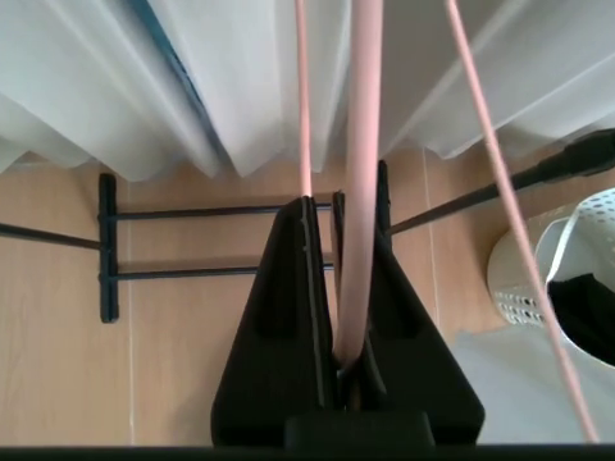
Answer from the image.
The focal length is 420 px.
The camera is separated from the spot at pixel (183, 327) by 111.0 centimeters.
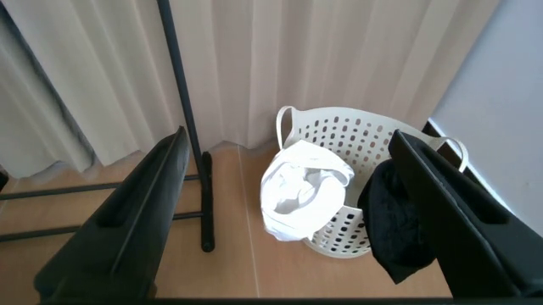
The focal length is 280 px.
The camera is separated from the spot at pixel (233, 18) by 78.3 centimeters.
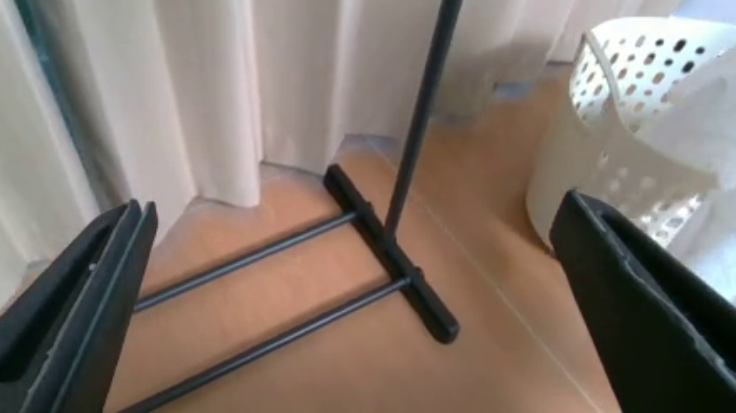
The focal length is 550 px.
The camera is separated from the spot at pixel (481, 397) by 87.4 centimeters.
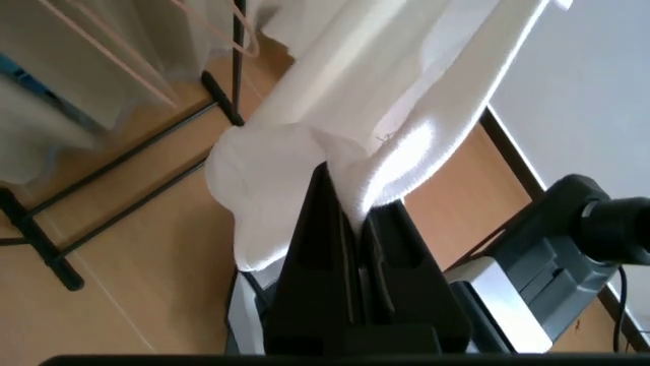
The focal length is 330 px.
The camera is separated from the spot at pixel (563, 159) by 136.5 centimeters.
